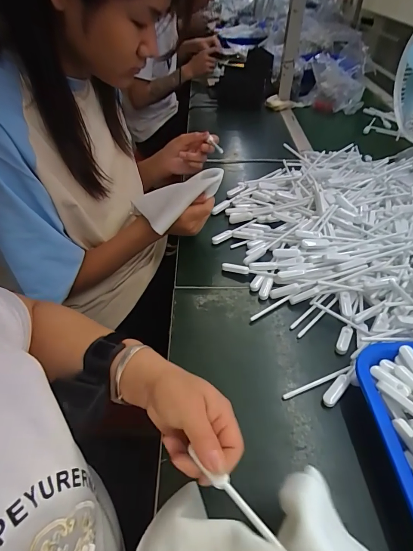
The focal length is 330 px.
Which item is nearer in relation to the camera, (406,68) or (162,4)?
(162,4)

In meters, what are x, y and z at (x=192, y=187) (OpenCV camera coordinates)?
(-0.020, -0.132, 0.488)

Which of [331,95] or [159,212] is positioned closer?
[159,212]

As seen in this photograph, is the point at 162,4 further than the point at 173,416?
Yes

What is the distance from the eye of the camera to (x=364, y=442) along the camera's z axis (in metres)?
0.367

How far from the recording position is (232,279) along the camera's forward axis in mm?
522

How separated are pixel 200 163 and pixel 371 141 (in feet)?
1.894

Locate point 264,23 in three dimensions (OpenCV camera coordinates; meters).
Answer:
(0.316, -1.374, 1.781)

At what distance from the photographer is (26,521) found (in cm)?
22.1

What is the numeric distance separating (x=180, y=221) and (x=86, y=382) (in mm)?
282

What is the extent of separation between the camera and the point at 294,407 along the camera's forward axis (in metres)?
0.378

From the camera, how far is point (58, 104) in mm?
500

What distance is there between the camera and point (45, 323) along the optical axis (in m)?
0.375

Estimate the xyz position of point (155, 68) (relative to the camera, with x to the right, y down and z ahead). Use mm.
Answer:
(-209, -849, 1336)

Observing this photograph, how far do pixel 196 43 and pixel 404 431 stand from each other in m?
1.660

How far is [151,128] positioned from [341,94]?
2.620 ft

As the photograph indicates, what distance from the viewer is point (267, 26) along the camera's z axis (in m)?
1.781

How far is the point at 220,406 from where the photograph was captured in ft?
0.977

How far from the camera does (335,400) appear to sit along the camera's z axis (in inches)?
14.77

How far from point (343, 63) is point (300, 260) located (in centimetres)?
98.5

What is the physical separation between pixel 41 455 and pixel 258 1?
2028 millimetres

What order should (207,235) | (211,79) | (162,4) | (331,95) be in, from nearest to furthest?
1. (162,4)
2. (207,235)
3. (331,95)
4. (211,79)

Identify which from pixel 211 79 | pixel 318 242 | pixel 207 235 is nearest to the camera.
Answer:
pixel 318 242
